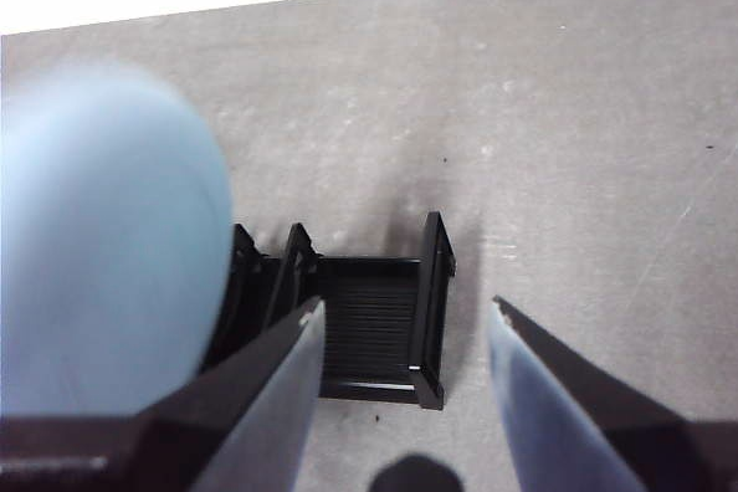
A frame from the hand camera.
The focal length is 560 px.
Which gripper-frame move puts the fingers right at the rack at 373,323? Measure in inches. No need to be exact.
left 1, down 7, forward 10
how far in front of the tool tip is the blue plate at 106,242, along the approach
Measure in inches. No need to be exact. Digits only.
5
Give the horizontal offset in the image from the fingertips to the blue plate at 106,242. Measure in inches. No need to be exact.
left 6
